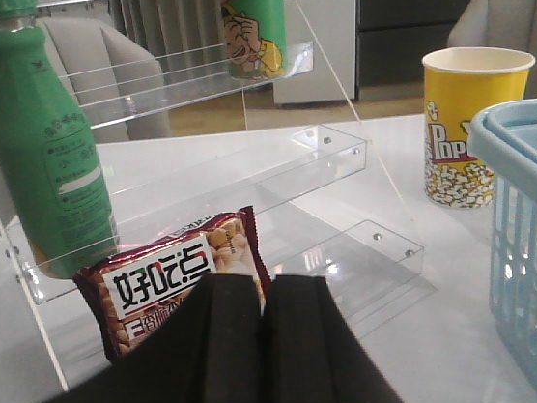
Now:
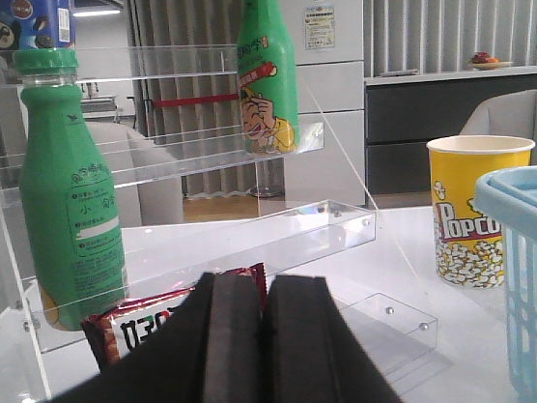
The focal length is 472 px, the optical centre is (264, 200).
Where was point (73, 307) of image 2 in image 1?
[64, 258]
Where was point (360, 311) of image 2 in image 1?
[349, 236]
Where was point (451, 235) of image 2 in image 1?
[441, 156]
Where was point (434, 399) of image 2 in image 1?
[416, 324]
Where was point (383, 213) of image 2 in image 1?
[372, 124]
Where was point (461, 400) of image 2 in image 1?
[441, 325]
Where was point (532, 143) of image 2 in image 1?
[532, 59]
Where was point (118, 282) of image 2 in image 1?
[107, 231]
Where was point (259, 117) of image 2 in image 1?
[243, 39]
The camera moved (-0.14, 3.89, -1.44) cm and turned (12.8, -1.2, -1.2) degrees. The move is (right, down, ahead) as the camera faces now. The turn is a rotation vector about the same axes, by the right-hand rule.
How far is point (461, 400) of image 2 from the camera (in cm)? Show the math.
In image 1: (441, 325)
Lens distortion: small
With the camera's turn undone = (441, 325) rotated by (-12.8, 1.2, 1.2) degrees = (465, 453)
Disparity in y = 453 - 400 = 53 px
Pixels from centre = 453 - 200 = 253 px
Depth = (focal length · move down - pixels from centre · move ahead) / disparity = (472 · 3.89 - 253 · (-1.44)) / 53 = (1836.08 - (-364.32)) / 53 = 2200.4 / 53 = 41.5 cm
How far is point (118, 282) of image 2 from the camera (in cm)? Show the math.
In image 1: (107, 231)
Lens distortion: small
With the camera's turn undone = (107, 231) rotated by (-12.8, 1.2, 1.2) degrees = (110, 336)
Disparity in y = 336 - 282 = 54 px
Pixels from centre = 336 - 200 = 136 px
Depth = (focal length · move down - pixels from centre · move ahead) / disparity = (472 · 3.89 - 136 · (-1.44)) / 54 = (1836.08 - (-195.84)) / 54 = 2031.92 / 54 = 37.6 cm
